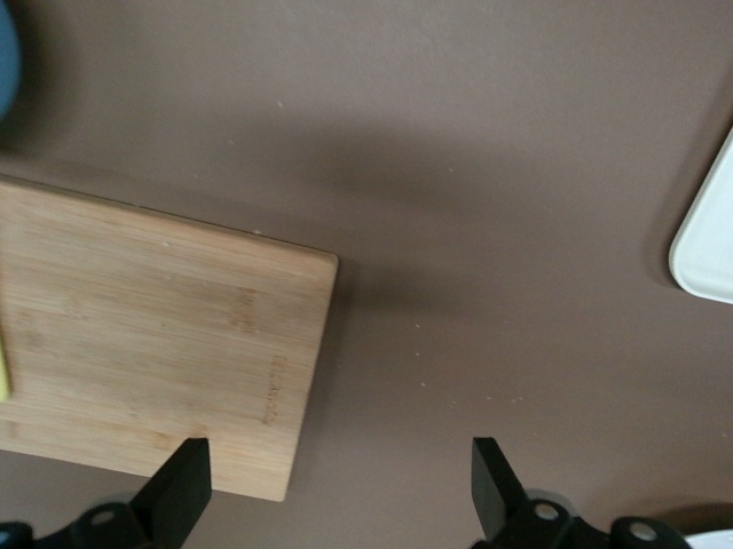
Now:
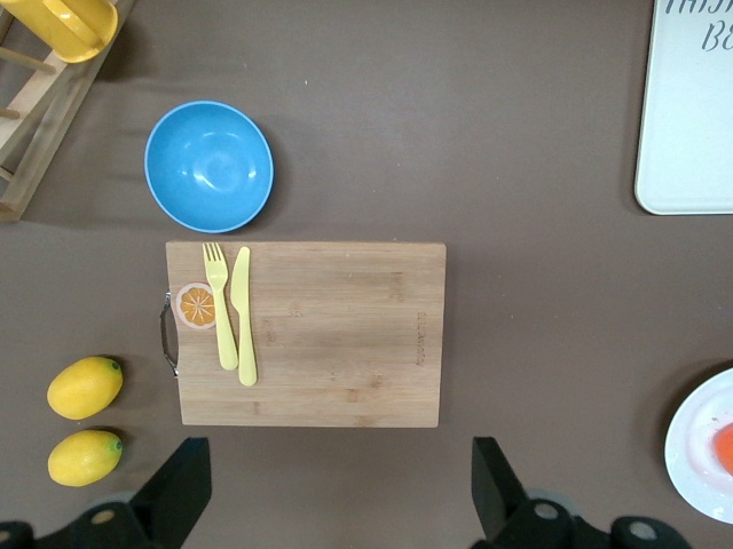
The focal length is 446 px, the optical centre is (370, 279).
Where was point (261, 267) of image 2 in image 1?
[14, 229]
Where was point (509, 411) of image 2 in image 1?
[389, 497]
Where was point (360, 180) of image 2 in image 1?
[206, 115]
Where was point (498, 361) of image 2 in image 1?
[388, 437]
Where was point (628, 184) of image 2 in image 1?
[662, 236]
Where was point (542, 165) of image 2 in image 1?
[534, 166]
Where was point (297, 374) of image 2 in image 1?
[77, 398]
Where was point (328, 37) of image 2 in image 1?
out of view
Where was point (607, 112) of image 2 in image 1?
[678, 99]
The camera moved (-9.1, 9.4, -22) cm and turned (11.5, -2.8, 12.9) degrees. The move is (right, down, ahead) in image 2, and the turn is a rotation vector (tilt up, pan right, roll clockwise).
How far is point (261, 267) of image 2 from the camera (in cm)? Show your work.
In image 1: (14, 229)
Lens distortion: small
With the camera's turn undone = (14, 229) rotated by (-11.5, 2.8, -12.9) degrees = (51, 395)
Shift in x = 51 - 261 = -210 px
Pixels from centre = 51 - 370 = -319 px
Depth = (focal length × move right - pixels from centre × move ahead) / shift = (446 × (-9.1) - (-319) × (-22)) / (-210) = (-4058.6 - 7018) / (-210) = -11076.6 / (-210) = 52.7 cm
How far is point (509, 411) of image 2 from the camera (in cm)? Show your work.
In image 1: (389, 497)
Lens distortion: small
With the camera's turn undone = (389, 497) rotated by (-11.5, 2.8, -12.9) degrees = (481, 609)
Shift in y = 609 - 411 = 198 px
Pixels from centre = 609 - 279 = 330 px
Depth = (focal length × move down - pixels from centre × move ahead) / shift = (446 × 9.4 - 330 × (-22)) / 198 = (4192.4 - (-7260)) / 198 = 11452.4 / 198 = 57.8 cm
